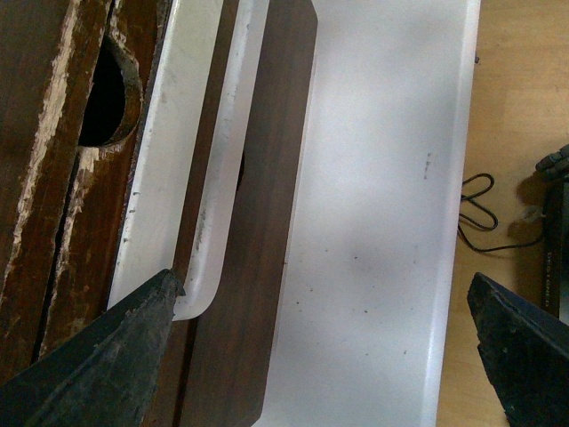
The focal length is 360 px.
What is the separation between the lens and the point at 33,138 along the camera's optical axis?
106 mm

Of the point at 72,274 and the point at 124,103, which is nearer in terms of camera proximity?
the point at 72,274

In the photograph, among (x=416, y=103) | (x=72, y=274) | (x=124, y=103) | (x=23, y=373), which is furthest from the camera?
(x=416, y=103)

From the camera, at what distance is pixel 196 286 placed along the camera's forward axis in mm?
128

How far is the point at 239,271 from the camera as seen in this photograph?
22.2 centimetres

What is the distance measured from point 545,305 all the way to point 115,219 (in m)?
0.945

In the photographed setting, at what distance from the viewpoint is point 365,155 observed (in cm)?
28.6

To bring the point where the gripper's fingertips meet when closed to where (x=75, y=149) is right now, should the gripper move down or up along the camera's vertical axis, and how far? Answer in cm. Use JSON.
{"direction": "up", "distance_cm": 4.1}

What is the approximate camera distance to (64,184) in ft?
0.366

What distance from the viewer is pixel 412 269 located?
0.259 meters

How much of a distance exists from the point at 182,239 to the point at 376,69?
0.743 feet

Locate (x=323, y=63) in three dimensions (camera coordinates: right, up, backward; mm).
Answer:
(34, 137, -313)

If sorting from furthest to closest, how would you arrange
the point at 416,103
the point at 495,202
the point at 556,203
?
the point at 495,202 → the point at 556,203 → the point at 416,103

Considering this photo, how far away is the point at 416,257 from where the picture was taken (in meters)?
0.259

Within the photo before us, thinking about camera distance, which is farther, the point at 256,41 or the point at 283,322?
the point at 283,322

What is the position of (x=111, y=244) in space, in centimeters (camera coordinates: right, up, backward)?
(-6.4, -1.0, -13.0)

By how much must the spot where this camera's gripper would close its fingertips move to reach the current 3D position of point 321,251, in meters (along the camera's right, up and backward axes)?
(0.020, -0.008, -0.185)

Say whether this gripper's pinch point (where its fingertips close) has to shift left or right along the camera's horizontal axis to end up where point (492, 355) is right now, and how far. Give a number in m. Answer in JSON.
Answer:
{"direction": "right", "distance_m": 0.042}

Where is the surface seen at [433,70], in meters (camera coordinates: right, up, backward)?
(0.117, 0.116, -0.277)

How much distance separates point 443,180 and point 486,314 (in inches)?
7.54

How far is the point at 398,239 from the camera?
10.48 inches

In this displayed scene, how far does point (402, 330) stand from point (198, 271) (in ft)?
0.600

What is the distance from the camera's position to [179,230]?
0.156 metres

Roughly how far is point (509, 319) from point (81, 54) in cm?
14.4

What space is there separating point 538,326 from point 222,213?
0.101 m

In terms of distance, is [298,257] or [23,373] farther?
[298,257]

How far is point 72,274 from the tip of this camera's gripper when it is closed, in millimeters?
82
